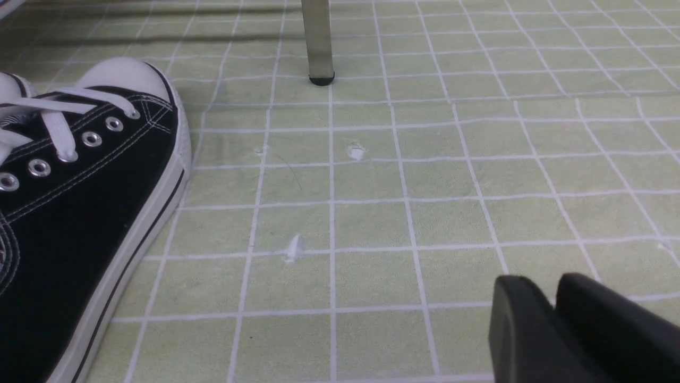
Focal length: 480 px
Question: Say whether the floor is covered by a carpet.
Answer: No, it's bare tile.

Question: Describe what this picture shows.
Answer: A black canvas shoe with white laces and a white toe cap sits on a pale tiled floor near a furniture leg, with dark gripper fingers at the lower right.

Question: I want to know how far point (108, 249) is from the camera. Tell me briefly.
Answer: Point (108, 249) is at a depth of 9.7 inches.

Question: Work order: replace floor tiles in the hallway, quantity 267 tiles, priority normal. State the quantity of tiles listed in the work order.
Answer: 267 tiles

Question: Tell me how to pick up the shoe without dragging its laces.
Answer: Tuck the laces in, then grip its sides.

